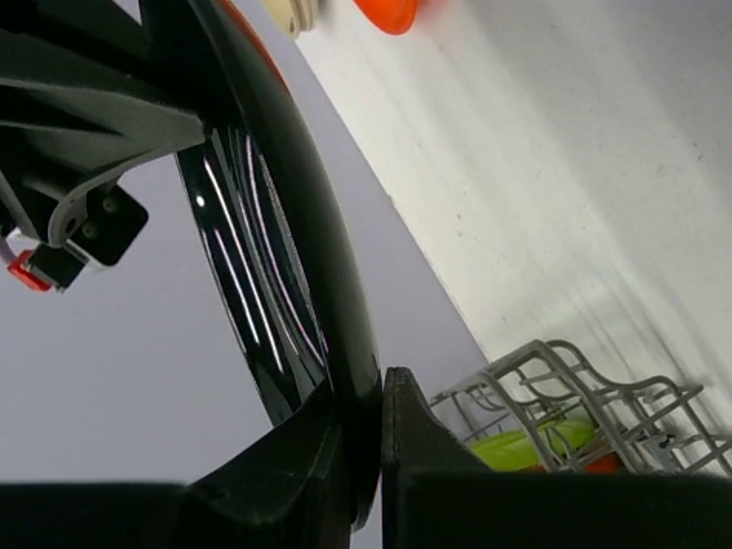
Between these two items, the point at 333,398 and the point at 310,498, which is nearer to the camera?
the point at 310,498

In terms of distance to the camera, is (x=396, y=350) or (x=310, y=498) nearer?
(x=310, y=498)

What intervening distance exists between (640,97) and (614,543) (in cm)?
23.4

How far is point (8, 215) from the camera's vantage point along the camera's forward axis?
0.853 feet

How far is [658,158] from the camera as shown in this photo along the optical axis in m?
0.236

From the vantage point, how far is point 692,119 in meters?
0.210

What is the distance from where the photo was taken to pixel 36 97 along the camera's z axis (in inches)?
7.91

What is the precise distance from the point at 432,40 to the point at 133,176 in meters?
0.479

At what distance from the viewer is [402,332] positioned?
0.709 meters

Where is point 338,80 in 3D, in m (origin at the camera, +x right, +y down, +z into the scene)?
(-0.029, -0.209, 0.668)

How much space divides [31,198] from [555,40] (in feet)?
0.745

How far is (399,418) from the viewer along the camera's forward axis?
0.342 feet

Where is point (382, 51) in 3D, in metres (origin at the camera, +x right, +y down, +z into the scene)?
(0.014, -0.173, 0.481)

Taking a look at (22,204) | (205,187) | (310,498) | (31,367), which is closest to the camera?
(310,498)

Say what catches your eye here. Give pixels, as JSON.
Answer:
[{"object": "plate", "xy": [268, 244]}]

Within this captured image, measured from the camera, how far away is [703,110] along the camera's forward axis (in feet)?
0.665

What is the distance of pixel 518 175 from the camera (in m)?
0.364

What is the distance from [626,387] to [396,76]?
289mm
